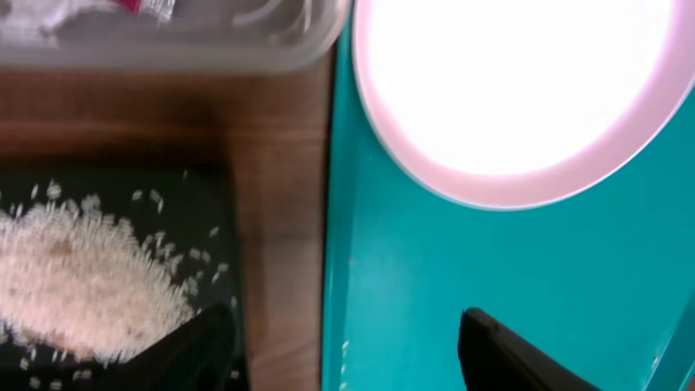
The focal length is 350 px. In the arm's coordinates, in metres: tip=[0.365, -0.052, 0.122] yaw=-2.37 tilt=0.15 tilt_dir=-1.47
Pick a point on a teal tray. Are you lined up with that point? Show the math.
Teal tray: at (576, 267)
Going straight down, the gripper lands at: (328, 185)
Offset right in the image ~ 0.179 m
Offset up in the image ~ -0.068 m
Image right, in the arm's axes = (cos(yaw), sin(yaw)) = (cos(-2.37), sin(-2.37)) = (-0.717, -0.697)
Image up, in the arm's axes = (-sin(yaw), cos(yaw)) = (0.697, -0.717)
Move = offset right * image right + offset up * image up = 0.179 * (-0.717, -0.697) + (-0.068) * (0.697, -0.717) = (-0.176, -0.076) m
Target = tip + move = (0.365, -0.052) + (-0.176, -0.076) = (0.189, -0.128) m
Length of the move = sqrt((-0.176)**2 + (-0.076)**2) = 0.192 m
Lined up (within 0.02 m)? 0.192 >= 0.02, so no
